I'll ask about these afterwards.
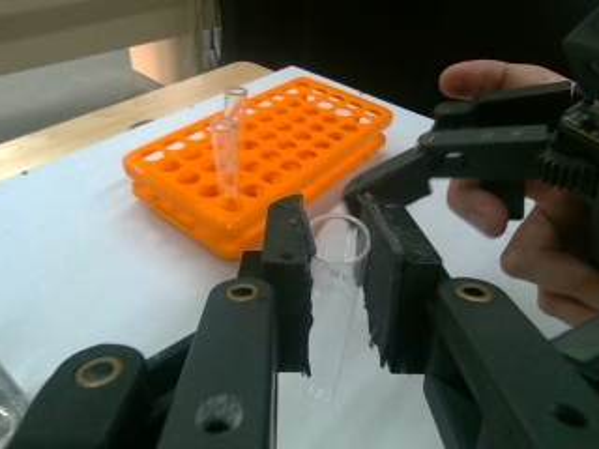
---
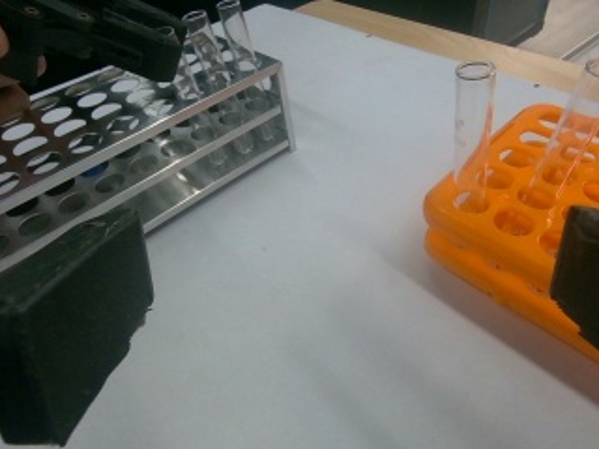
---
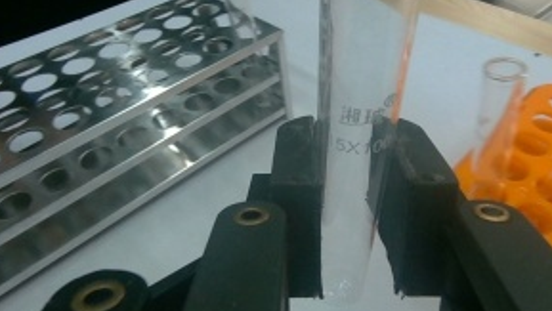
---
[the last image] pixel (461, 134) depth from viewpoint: 11.2 in
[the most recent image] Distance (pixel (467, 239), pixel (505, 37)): 16.3 in
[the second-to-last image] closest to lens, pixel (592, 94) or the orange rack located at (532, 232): pixel (592, 94)
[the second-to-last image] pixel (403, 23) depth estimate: 20.7 in
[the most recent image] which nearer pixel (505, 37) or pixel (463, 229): pixel (463, 229)
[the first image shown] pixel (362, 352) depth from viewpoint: 10.3 in
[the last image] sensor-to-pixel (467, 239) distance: 2.6 in
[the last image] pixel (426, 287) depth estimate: 3.2 in
